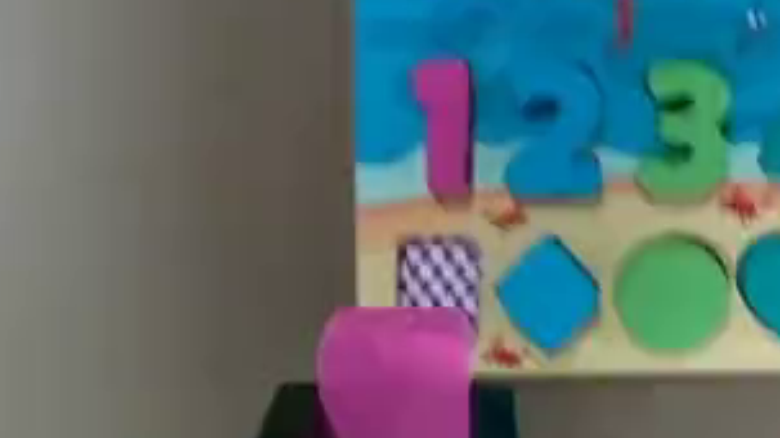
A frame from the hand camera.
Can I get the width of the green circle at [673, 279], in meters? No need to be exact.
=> Approximately 0.03 m.
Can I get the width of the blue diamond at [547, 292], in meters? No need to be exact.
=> Approximately 0.03 m.
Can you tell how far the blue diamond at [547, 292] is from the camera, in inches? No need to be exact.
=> The blue diamond at [547, 292] sits about 12 in away.
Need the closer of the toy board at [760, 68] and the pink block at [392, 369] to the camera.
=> Closer: the pink block
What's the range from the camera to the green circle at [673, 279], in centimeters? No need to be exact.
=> Somewhere near 29 cm.
